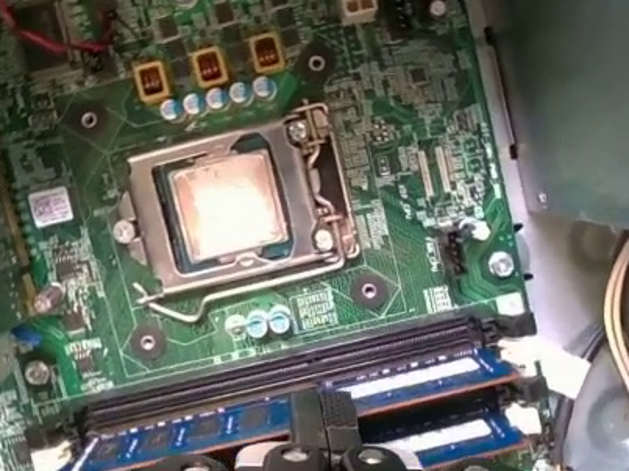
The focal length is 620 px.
Measured from the camera, the point at (x=408, y=283) is 20.5 cm away.
From the lens, the point at (x=339, y=172) is about 19.7 cm away.
From the lens, the point at (x=312, y=49) is about 19.5 cm away.
Measured in 3D, the distance from the point at (x=350, y=309) to the point at (x=312, y=49) is 8.5 cm.
From the point at (x=417, y=392) to the point at (x=408, y=283) it is 4.0 cm.
The scene depth at the point at (x=417, y=392) is 17.7 cm.
In camera coordinates, the point at (x=350, y=309) has a depth of 20.5 cm.
